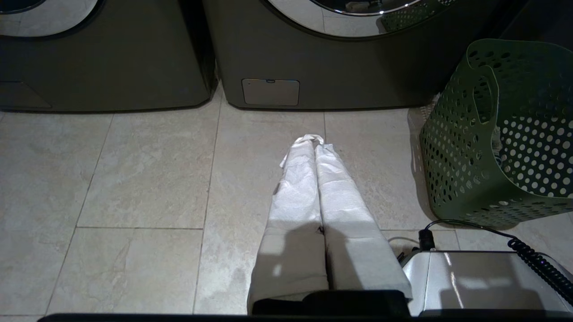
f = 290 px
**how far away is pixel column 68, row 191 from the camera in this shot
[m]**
0.794 m

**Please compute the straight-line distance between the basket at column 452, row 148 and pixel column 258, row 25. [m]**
0.530 m

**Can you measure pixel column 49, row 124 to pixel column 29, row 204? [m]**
0.256 m

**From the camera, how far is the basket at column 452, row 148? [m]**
0.674 m

